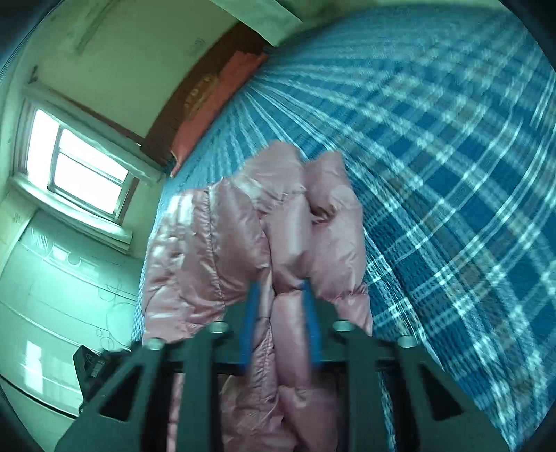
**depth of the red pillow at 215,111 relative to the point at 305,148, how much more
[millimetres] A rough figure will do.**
779 mm

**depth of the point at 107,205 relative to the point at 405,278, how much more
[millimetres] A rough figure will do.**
1760 mm

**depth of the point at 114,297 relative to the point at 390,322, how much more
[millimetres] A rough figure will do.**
1630 mm

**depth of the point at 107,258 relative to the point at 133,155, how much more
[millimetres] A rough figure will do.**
537 mm

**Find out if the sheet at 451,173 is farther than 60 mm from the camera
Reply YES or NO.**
YES

